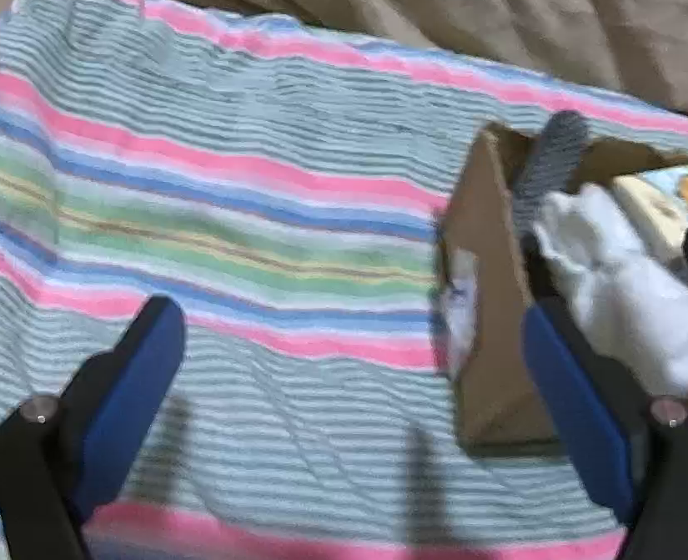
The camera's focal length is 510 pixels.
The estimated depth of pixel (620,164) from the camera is 0.220 m.
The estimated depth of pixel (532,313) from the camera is 0.112 m.
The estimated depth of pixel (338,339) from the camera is 0.223 m.
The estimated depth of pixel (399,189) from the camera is 0.252 m.
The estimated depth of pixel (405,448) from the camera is 0.187 m.
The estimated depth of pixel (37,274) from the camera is 0.206 m.
